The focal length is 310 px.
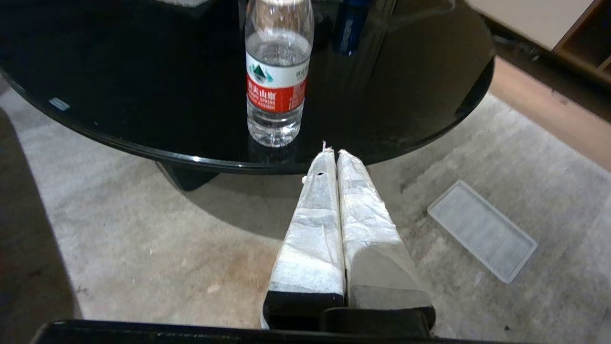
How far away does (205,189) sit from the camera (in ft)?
2.744

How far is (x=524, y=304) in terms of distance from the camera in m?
0.760

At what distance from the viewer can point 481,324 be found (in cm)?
71.9

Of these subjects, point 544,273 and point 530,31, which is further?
point 530,31

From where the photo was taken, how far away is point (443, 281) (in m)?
0.770

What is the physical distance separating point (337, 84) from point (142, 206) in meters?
0.597

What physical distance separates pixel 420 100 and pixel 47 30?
582 mm

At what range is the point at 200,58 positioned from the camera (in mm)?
474

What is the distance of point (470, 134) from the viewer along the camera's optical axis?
1.108 m

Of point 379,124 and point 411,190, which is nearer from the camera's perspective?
point 379,124

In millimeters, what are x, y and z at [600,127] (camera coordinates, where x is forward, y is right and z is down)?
(1247, 1200, -205)

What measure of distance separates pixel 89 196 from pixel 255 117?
2.194 ft

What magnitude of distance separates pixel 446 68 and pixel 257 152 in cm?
38.8

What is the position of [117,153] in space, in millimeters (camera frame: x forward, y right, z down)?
(870, -532, -68)

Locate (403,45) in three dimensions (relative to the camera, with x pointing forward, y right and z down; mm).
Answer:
(574, 182, -247)

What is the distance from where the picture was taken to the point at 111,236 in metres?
0.731

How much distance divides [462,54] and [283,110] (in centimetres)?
43.6

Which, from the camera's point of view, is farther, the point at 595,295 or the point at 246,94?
the point at 595,295

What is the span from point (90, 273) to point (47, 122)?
1.709 feet

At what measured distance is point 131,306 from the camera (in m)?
0.650

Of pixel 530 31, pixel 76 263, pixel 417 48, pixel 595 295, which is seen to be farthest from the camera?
pixel 530 31

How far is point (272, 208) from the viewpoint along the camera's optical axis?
0.829 metres

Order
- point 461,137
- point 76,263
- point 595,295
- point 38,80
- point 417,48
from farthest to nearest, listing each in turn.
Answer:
point 461,137 > point 595,295 > point 76,263 > point 417,48 > point 38,80
